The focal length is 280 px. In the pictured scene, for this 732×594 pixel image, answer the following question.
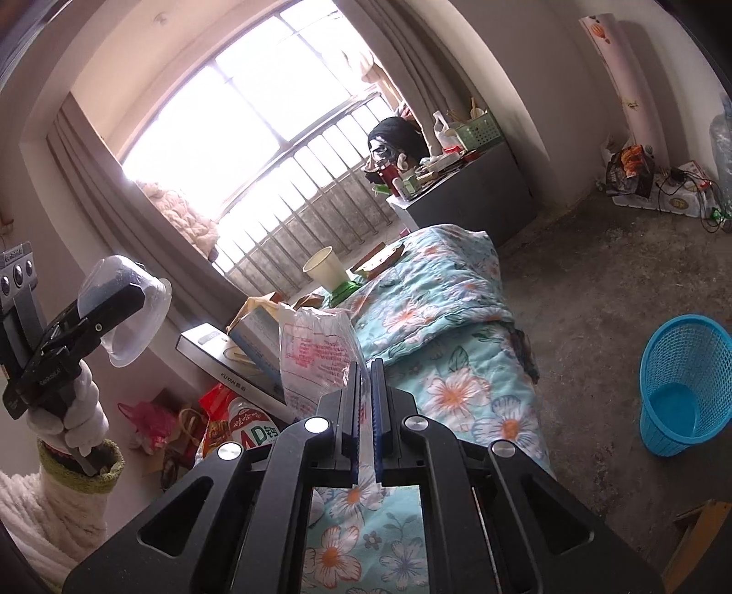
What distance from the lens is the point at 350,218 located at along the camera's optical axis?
95.16 inches

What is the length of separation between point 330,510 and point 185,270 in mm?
1615

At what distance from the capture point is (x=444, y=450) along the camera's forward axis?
6.6 cm

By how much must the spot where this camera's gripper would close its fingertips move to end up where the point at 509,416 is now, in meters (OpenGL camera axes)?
(0.119, -0.058, -0.067)

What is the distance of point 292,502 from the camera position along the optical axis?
1.94 inches

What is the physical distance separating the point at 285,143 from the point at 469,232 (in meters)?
2.141

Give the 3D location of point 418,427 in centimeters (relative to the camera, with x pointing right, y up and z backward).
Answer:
(1.6, -3.7, -7.5)

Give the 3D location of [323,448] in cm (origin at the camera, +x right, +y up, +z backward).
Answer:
(-1.1, -4.3, -7.4)

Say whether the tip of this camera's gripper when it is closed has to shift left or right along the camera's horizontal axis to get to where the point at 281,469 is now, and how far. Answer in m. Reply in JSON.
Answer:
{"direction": "left", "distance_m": 0.022}

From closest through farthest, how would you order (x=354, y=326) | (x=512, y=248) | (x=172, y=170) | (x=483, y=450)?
(x=483, y=450) → (x=354, y=326) → (x=512, y=248) → (x=172, y=170)

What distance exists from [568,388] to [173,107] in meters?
3.420

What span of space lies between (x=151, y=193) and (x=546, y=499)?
2.444 m

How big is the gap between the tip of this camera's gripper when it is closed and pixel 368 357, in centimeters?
22.2

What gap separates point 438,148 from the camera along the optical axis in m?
1.224

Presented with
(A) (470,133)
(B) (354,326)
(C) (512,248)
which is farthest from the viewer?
(C) (512,248)

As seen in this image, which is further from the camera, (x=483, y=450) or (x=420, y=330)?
(x=420, y=330)

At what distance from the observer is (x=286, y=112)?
6.661 ft

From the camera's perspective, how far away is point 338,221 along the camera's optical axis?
2.421m

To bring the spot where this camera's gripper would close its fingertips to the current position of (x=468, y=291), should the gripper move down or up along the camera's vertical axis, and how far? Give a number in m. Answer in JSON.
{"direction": "up", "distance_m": 0.050}

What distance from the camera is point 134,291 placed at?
0.137 meters

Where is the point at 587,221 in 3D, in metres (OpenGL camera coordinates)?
(0.947, 0.340, -0.880)

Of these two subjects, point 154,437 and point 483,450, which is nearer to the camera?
point 483,450

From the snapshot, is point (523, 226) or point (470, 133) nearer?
point (470, 133)

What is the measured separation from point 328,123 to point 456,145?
136.9 cm

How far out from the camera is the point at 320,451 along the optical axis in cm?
7.3

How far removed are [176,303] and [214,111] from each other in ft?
6.093

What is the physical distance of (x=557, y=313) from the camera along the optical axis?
74.8 cm
